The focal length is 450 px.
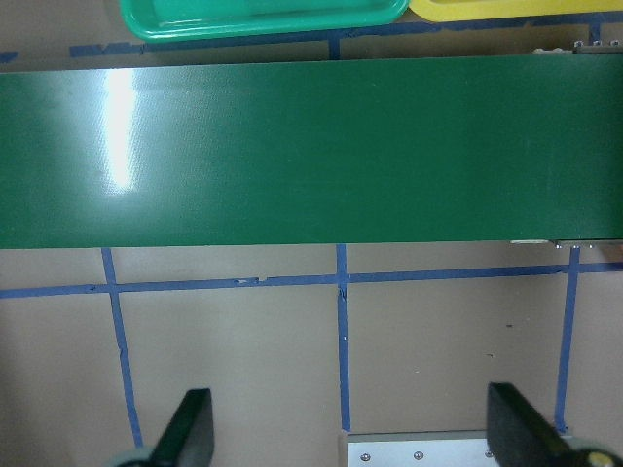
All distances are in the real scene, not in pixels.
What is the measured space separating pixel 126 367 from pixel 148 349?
36 mm

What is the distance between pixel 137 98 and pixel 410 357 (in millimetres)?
371

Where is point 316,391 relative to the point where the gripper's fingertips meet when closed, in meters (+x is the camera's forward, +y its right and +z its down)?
(0.345, -0.011, 0.121)

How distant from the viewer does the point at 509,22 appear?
0.406 metres

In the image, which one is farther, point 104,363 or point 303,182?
point 104,363

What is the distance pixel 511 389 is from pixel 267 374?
15.59 inches

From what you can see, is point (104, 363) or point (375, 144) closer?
point (375, 144)

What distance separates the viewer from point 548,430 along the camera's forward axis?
116mm

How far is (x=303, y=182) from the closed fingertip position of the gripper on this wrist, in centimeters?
24.1

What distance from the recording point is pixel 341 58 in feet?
1.375

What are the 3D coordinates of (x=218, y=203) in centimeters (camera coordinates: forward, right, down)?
(38.3, -8.4, -2.3)

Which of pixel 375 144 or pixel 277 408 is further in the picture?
pixel 277 408

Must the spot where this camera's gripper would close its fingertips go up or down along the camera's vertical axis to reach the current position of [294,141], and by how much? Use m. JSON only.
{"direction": "up", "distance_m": 0.133}

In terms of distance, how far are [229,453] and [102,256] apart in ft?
0.892

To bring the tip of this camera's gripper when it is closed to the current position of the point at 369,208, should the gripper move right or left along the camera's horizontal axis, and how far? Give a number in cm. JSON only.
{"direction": "right", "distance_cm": 3.3}

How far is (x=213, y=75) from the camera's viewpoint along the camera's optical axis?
0.361m

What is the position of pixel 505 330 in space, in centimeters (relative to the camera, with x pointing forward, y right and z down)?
(47.9, 20.1, 10.6)

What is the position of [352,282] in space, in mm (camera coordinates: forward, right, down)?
(471, 37, 55)

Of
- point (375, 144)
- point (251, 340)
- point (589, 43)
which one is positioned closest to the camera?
point (375, 144)

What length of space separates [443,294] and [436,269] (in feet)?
0.093

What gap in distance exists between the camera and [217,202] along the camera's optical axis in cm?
38.3

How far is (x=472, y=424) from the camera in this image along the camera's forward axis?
0.510 m

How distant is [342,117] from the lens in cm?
36.5

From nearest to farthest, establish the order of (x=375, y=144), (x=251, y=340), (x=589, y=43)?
(x=375, y=144) → (x=589, y=43) → (x=251, y=340)

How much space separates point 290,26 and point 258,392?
38.1 centimetres

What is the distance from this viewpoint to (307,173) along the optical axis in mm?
375

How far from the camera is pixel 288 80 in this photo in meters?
0.359
